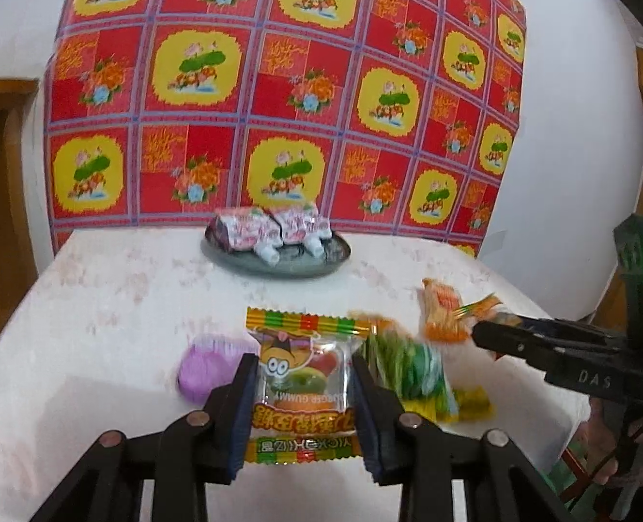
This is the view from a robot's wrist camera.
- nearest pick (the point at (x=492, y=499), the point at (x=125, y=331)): the point at (x=492, y=499)
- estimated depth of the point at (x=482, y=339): 0.173 meters
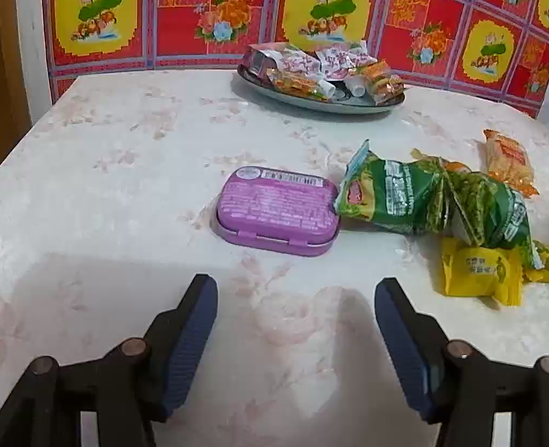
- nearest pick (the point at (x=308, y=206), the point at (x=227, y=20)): the point at (x=308, y=206)
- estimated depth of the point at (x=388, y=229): 0.172 meters
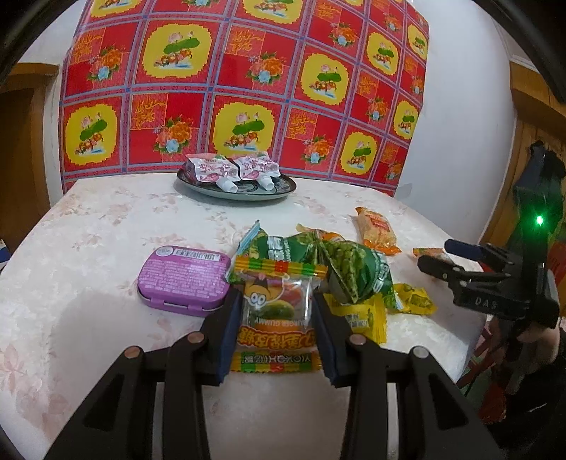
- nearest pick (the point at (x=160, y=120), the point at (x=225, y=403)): the point at (x=225, y=403)
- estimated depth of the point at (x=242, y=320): 0.099 meters
